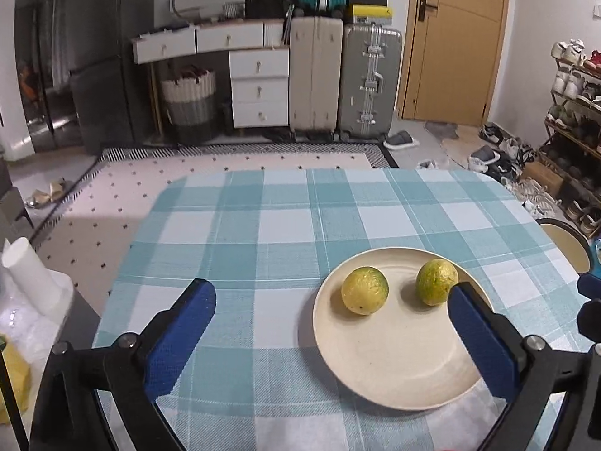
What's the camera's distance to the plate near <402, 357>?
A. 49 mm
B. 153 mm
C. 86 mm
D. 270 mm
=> D.
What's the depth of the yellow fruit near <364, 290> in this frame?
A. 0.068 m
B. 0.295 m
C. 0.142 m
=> B.
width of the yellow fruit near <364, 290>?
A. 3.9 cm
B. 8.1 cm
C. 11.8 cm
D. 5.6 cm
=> D.
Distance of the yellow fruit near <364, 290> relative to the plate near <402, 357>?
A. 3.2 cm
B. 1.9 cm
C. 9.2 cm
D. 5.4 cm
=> C.
